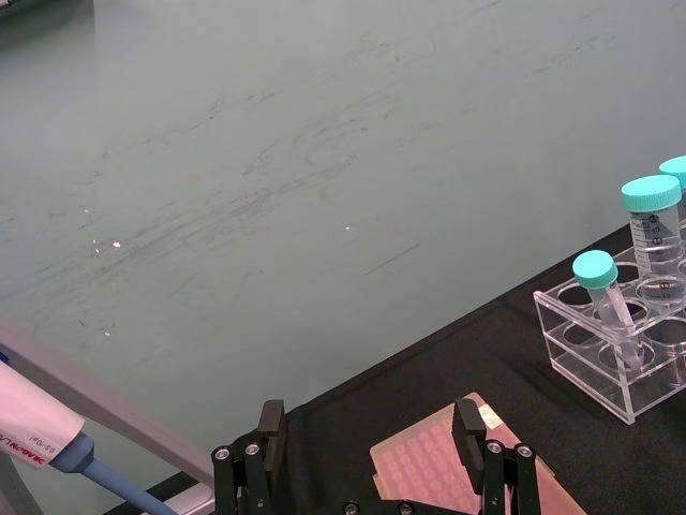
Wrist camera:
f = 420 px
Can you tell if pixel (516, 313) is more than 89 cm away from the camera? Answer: no
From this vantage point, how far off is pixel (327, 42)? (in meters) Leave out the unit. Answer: 0.61
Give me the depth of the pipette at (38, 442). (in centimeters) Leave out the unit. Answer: 23
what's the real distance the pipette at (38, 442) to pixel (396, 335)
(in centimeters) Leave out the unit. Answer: 58
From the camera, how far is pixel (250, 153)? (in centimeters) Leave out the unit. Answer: 61
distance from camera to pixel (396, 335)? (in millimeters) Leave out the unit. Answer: 741
